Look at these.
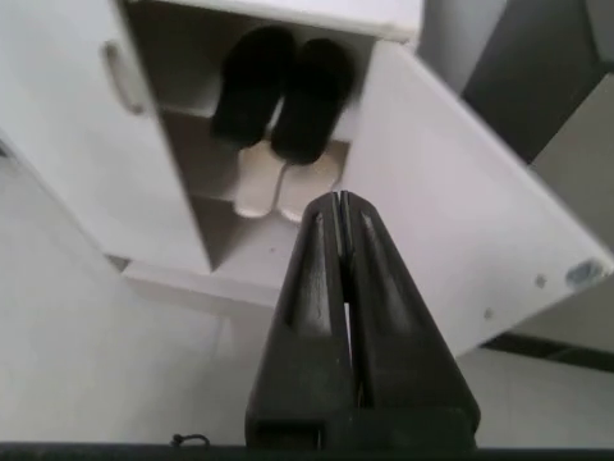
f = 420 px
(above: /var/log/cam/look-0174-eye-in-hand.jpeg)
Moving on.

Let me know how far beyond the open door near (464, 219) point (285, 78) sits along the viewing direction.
9.7 in
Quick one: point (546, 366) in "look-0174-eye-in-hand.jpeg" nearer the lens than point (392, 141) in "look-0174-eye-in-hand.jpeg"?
No
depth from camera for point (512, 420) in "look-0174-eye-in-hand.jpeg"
42.2 in
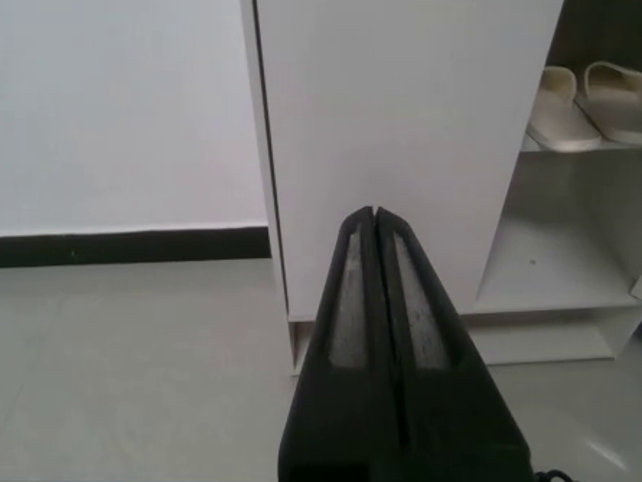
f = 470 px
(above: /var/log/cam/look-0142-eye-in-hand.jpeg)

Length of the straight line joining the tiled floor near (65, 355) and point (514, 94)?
33.2 in
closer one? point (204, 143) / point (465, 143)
Point (465, 143)
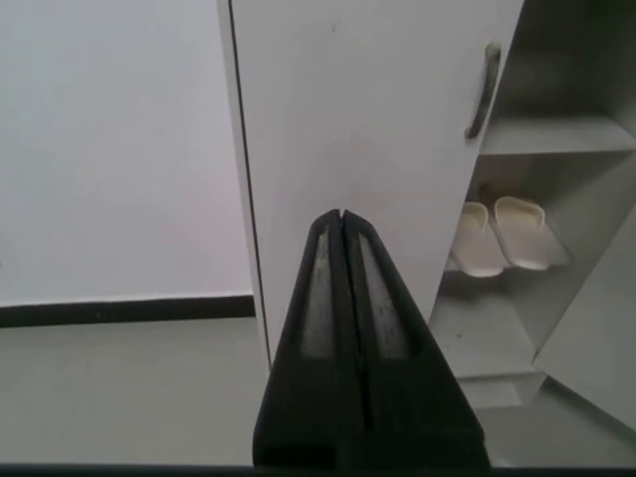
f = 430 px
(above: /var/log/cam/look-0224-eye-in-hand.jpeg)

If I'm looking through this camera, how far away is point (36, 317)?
43.1 in
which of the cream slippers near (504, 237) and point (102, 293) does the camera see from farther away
Point (102, 293)
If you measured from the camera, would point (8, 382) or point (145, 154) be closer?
Point (145, 154)
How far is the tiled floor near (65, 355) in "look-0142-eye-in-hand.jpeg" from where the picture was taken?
34.0 in
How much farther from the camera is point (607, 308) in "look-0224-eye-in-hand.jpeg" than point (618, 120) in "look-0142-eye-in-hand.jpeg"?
4.9 in
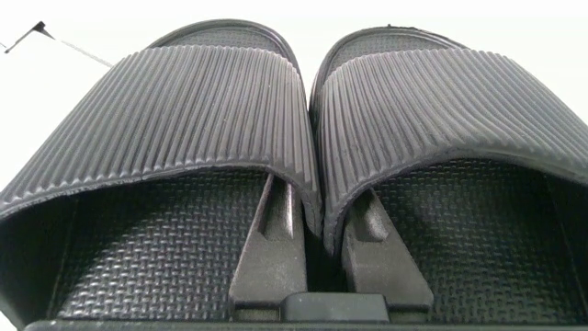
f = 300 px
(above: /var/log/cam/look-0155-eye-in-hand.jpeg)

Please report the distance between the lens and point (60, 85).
60.8 in
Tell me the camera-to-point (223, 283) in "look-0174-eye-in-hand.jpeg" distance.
45.6 in
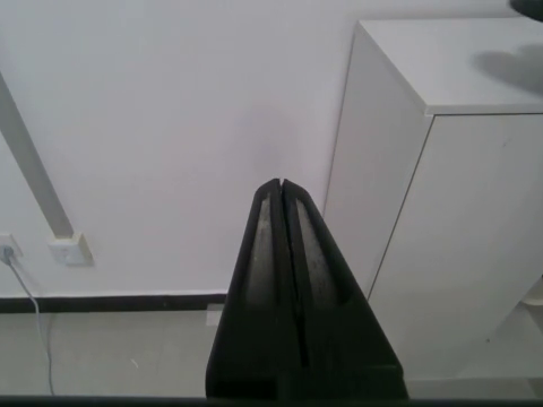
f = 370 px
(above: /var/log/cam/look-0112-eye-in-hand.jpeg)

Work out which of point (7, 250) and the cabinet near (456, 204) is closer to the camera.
The cabinet near (456, 204)
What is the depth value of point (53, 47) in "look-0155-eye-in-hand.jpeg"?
64.5 in
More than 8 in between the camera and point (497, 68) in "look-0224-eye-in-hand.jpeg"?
Yes
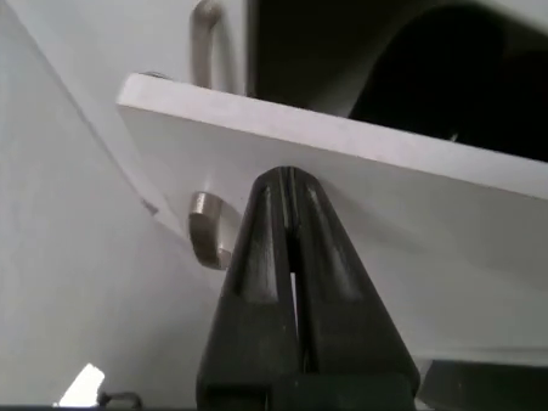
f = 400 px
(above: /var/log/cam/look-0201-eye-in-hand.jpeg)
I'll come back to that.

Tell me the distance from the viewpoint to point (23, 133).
42.2 in
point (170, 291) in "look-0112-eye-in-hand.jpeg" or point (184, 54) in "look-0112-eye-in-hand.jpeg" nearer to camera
Point (184, 54) in "look-0112-eye-in-hand.jpeg"
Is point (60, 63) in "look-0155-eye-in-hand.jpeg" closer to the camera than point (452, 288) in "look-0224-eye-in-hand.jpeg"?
No
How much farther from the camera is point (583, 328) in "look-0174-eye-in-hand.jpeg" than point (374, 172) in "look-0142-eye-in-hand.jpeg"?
14.6 in
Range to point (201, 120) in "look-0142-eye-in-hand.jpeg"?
32.4 in
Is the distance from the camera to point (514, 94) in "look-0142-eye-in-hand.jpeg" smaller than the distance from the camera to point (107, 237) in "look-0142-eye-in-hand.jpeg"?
Yes
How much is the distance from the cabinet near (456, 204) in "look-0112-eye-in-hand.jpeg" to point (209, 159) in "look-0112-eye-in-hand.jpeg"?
19.5 in
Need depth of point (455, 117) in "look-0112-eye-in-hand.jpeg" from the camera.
15.9 in
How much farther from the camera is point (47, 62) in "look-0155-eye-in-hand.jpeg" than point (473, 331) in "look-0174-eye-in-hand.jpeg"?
44.5 in
